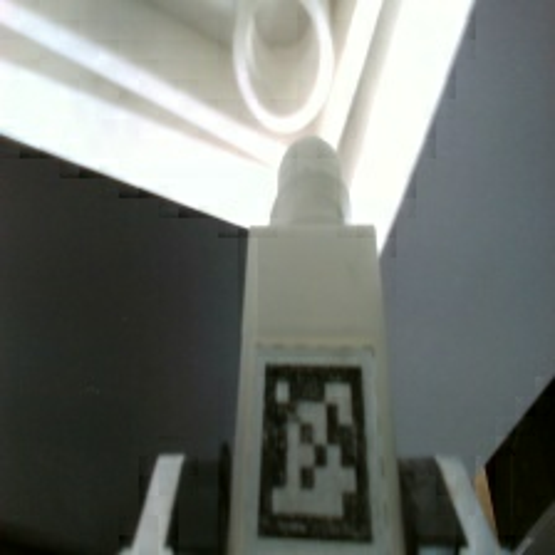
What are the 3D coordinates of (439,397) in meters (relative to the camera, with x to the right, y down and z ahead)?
(0.106, 0.047, 0.262)

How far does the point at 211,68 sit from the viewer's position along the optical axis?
0.153 metres

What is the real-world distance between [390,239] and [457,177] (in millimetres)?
35

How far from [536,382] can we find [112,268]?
265 millimetres

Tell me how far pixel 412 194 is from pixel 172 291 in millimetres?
135

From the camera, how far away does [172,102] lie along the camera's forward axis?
14.2 centimetres

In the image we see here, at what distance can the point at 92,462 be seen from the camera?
0.316 metres

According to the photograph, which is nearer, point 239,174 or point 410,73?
point 410,73

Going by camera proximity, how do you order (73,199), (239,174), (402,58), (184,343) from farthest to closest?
(184,343), (73,199), (239,174), (402,58)

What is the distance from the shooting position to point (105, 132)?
0.148 m

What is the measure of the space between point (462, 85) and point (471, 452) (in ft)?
0.600

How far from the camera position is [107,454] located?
1.018 ft

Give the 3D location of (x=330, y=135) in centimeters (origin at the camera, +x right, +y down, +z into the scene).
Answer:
(1.8, -2.9, 14.7)

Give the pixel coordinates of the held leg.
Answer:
(315,348)

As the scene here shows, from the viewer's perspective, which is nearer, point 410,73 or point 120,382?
point 410,73

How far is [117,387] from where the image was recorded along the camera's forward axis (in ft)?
0.889

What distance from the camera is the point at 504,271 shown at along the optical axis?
0.212m

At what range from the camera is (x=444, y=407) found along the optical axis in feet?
0.875
